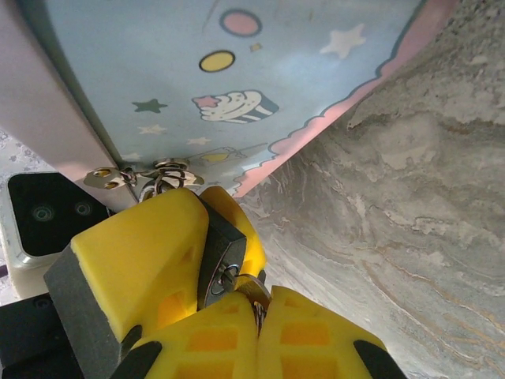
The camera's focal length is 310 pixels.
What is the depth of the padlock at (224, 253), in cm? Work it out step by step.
Actual size ~ 1.2 cm
Edge pixels: (203, 253), (245, 253)
Size in pixels = 245 - 203 = 42 px
Distance from the camera = focal length * actual size / size in pixels = 310 * 1.2 / 42 = 8.9 cm
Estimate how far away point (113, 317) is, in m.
0.078
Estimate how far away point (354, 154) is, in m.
0.121
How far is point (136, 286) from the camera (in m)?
0.078
